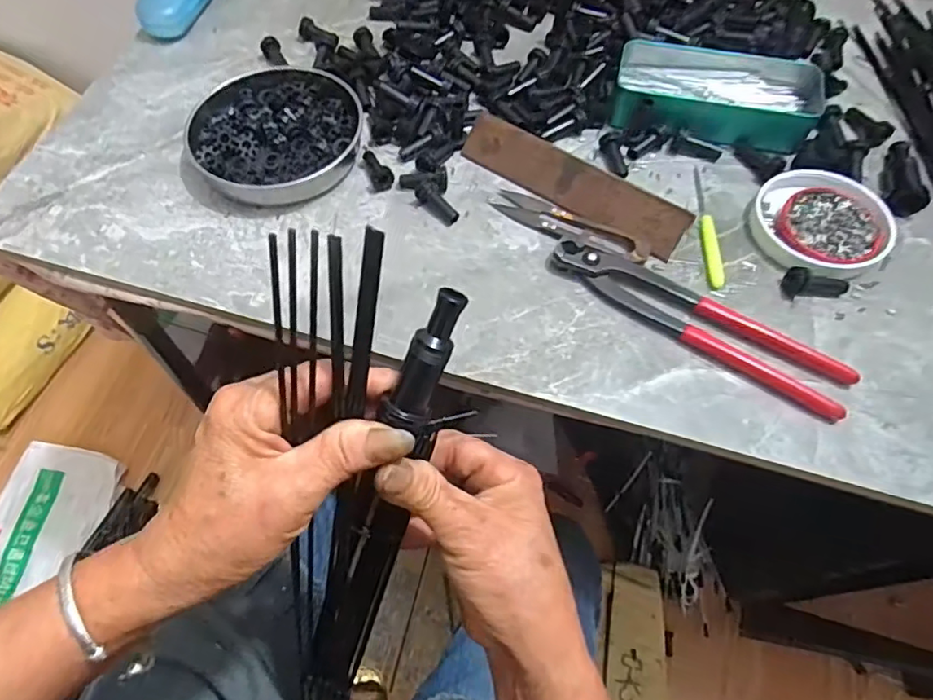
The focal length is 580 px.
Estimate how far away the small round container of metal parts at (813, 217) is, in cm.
41.5
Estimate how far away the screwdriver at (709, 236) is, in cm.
42.5
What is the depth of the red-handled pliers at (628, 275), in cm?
38.1
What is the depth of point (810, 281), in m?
0.382
